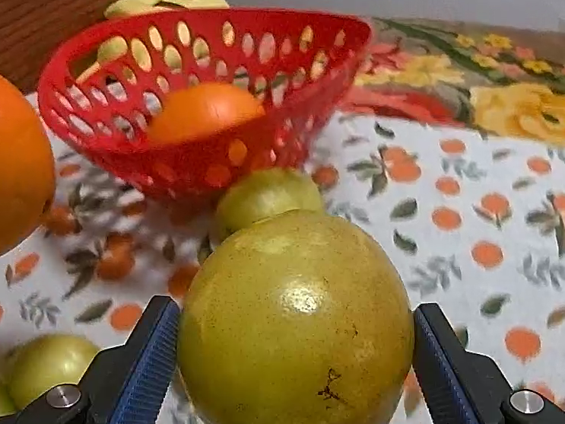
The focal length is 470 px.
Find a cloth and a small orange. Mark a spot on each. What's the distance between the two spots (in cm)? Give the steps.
Cloth: at (532, 244), depth ≈ 27.7 cm
Small orange: at (198, 110), depth ≈ 29.1 cm
Offset in the image plane ≈ 23.3 cm
Depth offset = 29.1 - 27.7 = 1.4 cm
Distance = √(offset in the image plane² + depth offset²) = √(23.3² + 1.4²) = 23.3 cm
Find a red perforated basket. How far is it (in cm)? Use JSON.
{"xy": [296, 58], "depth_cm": 39.9}
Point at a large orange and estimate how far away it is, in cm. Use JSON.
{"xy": [0, 199], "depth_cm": 14.1}
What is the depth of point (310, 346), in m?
0.092
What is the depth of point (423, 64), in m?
1.133
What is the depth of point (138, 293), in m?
0.275
